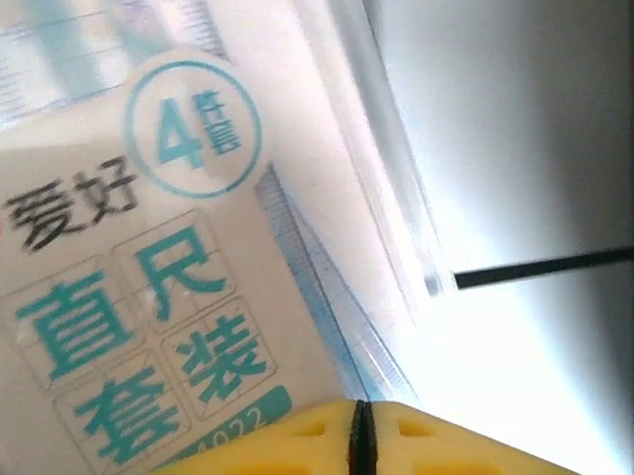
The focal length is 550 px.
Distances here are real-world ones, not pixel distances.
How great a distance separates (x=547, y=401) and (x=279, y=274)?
0.277 ft

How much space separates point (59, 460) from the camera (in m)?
0.074

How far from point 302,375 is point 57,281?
4.1 centimetres

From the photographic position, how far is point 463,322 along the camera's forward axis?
0.117 m

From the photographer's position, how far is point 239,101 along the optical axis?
0.086m

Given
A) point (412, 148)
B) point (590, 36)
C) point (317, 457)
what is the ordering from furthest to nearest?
point (590, 36) → point (412, 148) → point (317, 457)

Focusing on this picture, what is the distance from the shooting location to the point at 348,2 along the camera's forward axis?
0.099 metres

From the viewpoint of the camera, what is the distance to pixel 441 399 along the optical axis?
11.6 cm

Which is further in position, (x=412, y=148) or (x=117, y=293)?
(x=412, y=148)

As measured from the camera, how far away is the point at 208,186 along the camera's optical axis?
83mm

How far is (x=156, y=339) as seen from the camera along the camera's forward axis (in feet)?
0.261

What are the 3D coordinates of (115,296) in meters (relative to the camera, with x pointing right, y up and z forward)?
(-0.028, -0.008, 0.077)

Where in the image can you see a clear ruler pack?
[149, 281]

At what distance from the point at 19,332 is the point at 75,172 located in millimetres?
22

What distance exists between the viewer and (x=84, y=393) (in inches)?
2.96

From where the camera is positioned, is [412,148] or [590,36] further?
[590,36]

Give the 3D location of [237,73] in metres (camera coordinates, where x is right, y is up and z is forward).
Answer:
(-0.012, 0.026, 0.086)

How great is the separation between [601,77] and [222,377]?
4.82 inches
